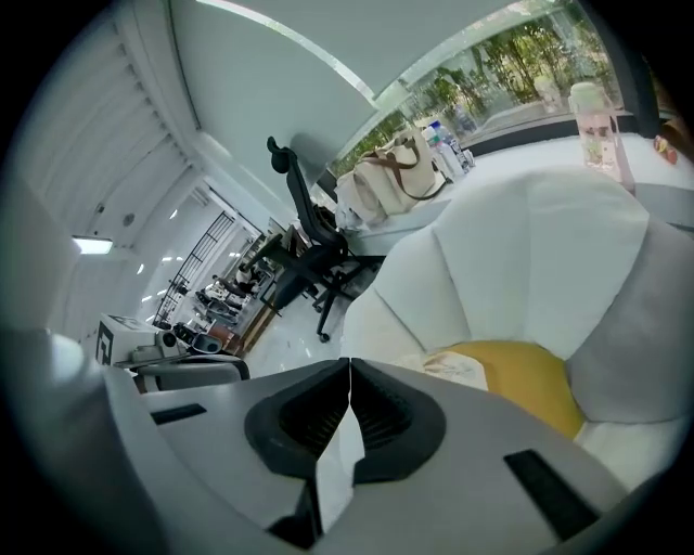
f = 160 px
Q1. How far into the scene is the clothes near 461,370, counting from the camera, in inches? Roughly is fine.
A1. It's roughly 12 inches from the lens.

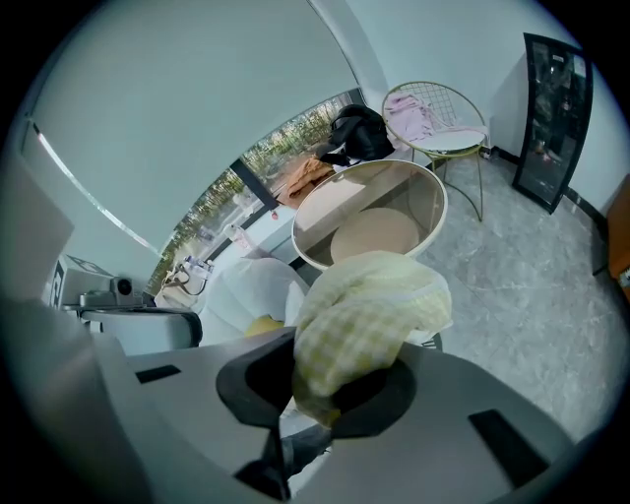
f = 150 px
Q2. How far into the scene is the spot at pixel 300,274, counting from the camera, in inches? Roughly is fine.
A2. It's roughly 45 inches from the lens.

